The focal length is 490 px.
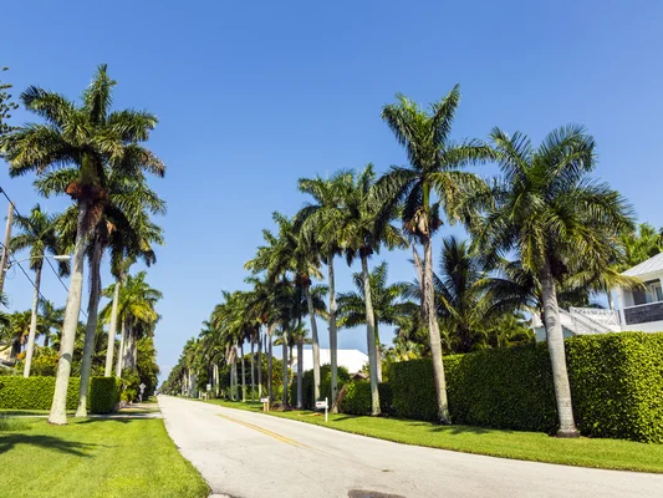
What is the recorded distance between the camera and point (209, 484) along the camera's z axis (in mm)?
8713

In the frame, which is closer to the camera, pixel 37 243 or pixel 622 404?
pixel 622 404

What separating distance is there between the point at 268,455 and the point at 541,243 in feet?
36.3

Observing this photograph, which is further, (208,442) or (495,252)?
(495,252)

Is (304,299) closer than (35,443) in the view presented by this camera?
No

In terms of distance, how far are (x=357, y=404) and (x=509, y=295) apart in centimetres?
1399

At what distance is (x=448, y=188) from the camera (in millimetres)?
22606

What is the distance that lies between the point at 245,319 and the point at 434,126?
3454 centimetres

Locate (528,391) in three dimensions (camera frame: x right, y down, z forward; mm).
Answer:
(7395, 5365, 18634)

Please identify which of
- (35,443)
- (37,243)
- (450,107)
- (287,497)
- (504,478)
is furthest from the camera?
(37,243)

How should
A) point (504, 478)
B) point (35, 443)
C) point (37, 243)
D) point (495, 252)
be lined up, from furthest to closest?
1. point (37, 243)
2. point (495, 252)
3. point (35, 443)
4. point (504, 478)

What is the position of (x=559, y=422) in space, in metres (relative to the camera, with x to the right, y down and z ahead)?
(7.85, 5.99, 17.10)

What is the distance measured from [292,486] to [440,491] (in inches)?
100

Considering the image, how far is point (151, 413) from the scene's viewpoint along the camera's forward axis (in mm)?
36241

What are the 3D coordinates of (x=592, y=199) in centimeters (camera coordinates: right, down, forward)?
(903, -170, 1718)

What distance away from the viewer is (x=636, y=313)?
26.4 m

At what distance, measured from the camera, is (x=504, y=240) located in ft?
61.6

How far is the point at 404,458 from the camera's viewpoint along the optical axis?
12200 millimetres

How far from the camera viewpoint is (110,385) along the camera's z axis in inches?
1335

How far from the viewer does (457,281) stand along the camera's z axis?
29.5 meters

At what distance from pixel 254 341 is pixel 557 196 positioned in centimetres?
5210

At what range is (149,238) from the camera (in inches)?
1371

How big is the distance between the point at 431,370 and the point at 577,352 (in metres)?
8.81
